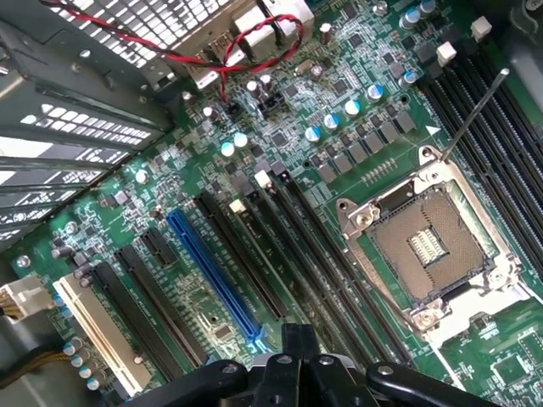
How far from the camera would you say the surface at (258, 131) is? Approximately 20.0 cm.
Estimate, in the real 3D scene, the distance from the surface at (171, 219) to the surface at (38, 365). About 12.3 cm.
For the log: distance between the surface at (302, 55) and the surface at (467, 96)? Approximately 9.6 cm.
Quick one: depth of the surface at (302, 55)? Roughly 19.3 cm from the viewpoint.
